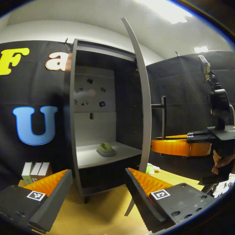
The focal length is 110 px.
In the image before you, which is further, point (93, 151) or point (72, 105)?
point (93, 151)

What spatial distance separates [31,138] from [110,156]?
0.560 meters

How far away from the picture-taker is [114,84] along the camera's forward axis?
2.628 ft

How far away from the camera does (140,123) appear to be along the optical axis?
0.591 meters

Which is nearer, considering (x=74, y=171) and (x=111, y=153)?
(x=74, y=171)

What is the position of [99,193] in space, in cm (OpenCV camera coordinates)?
(-6.4, 41.4, 39.4)

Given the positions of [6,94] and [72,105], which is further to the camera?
[6,94]

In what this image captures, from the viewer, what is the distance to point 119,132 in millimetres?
784

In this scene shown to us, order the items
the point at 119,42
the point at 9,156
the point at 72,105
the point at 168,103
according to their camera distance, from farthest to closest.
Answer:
the point at 119,42, the point at 168,103, the point at 9,156, the point at 72,105

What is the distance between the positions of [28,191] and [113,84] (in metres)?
0.840

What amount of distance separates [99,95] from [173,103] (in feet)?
2.735

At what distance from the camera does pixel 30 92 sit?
55.5cm

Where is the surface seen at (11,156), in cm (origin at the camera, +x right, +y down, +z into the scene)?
(-74.0, 32.8, 43.2)

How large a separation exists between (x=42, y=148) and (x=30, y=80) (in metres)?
0.585

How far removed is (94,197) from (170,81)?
1.409 metres

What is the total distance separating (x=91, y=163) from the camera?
0.402 m

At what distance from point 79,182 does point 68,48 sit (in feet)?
3.747

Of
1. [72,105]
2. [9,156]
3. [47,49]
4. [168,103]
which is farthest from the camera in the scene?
[168,103]

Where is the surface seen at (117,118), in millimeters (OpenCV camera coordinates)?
(1, 6, 798)

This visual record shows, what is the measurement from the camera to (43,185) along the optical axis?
0.254ft

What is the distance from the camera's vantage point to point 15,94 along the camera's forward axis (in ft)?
1.568

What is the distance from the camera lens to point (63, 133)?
70.3cm

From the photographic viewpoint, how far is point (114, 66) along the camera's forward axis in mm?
688
